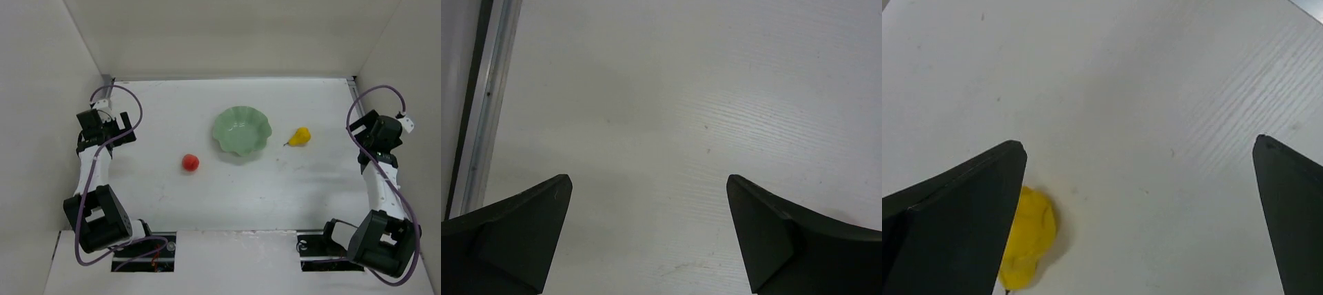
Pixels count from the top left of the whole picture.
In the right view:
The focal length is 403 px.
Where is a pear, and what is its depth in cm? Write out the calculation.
Location: (1030, 236)
Endpoints: (1017, 289), (1044, 193)
Span in pixels = sqrt((1044 - 1017)^2 + (289 - 193)^2) = 100 px
Real span ≈ 7.9 cm
Distance = focal length * real span / span in pixels = 403 * 7.9 / 100 = 31.8 cm
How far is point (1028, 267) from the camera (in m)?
0.320
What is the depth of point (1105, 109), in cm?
34.3
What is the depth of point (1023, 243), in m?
0.304
